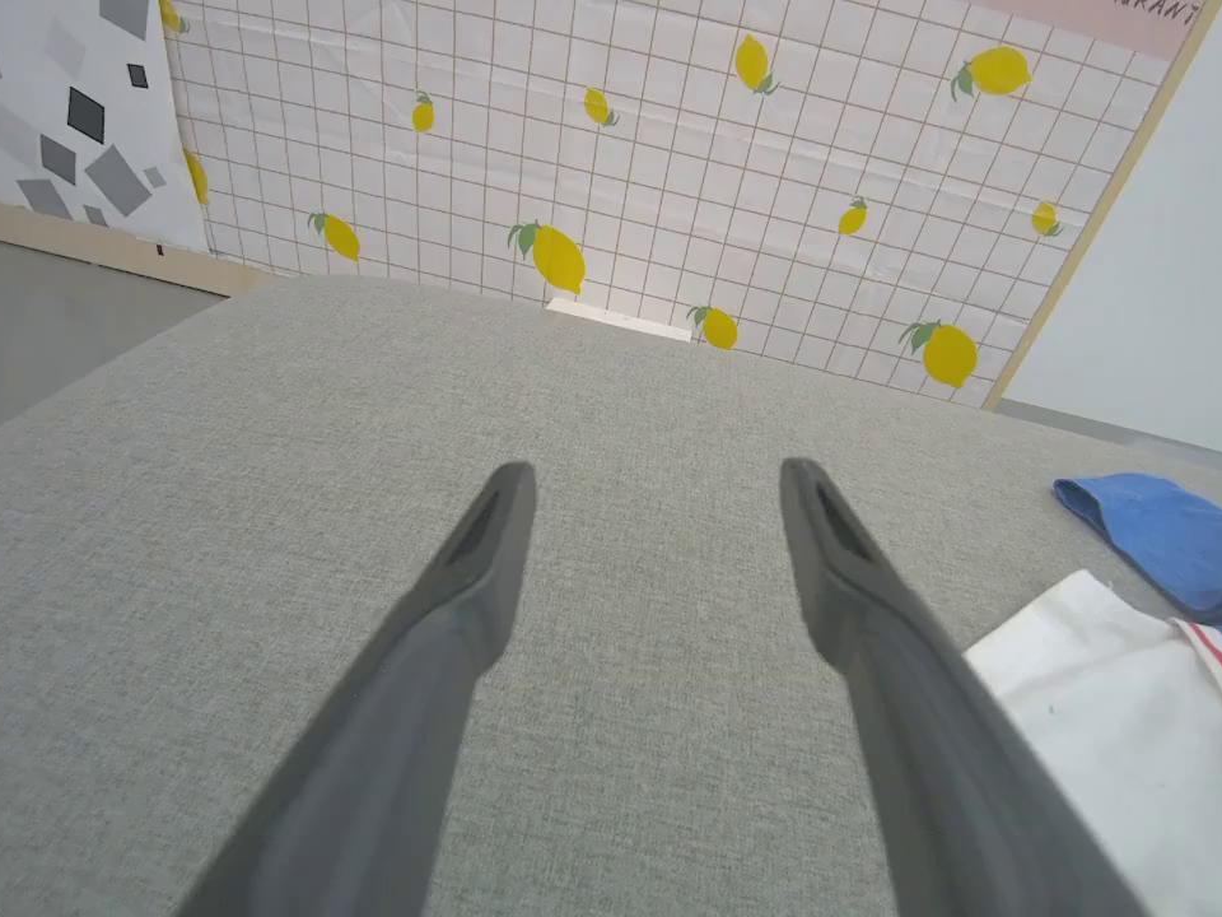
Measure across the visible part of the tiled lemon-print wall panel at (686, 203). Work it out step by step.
Real size ≈ 123.6 cm
Edges: (208, 203), (1108, 203)
Size in the image = 1108 − 208 = 900 px
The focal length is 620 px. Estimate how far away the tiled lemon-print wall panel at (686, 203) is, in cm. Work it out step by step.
Depth = focal length × real size / size in the image = 620 × 123.6 / 900 = 85.1 cm
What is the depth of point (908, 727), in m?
0.061
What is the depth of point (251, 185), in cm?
88.5
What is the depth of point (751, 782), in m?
0.173
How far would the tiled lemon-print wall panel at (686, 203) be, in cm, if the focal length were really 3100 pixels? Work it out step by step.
Depth = focal length × real size / size in the image = 3100 × 123.6 / 900 = 425.7 cm
